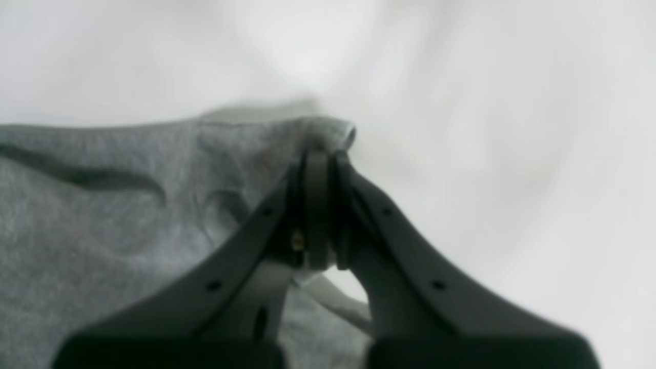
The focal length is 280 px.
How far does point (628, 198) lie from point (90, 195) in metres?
0.30

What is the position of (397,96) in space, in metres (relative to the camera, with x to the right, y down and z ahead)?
(0.040, -0.052, 0.163)

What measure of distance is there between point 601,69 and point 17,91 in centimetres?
34.1

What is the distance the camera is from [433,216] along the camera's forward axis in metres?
0.16

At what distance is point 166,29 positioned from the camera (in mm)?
165

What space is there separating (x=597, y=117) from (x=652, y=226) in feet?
0.23

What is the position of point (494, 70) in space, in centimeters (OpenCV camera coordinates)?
(9.6, -6.6, 16.2)

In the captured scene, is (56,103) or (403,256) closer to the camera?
(403,256)

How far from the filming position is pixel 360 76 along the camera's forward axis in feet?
0.54

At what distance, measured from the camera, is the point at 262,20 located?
0.536 feet

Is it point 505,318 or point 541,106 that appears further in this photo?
point 541,106

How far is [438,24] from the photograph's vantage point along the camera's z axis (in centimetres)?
16.3

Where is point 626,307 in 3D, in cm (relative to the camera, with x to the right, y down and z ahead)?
(16.7, 6.9, 15.4)

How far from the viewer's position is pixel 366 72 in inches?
6.44

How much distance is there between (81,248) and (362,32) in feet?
0.64

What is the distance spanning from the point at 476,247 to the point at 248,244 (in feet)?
0.45

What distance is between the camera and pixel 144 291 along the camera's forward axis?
0.482ft

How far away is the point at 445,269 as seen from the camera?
6.3 cm

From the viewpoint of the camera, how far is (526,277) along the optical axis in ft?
0.52

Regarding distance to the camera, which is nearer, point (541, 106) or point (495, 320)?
point (495, 320)
